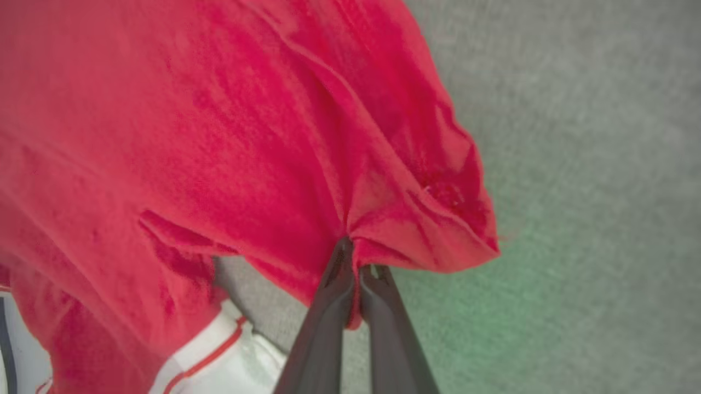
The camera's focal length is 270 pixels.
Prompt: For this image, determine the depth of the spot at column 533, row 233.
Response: 10.2 cm

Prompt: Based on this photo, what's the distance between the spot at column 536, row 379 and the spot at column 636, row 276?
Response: 5.9 cm

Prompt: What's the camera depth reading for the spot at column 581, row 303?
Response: 10.5 cm

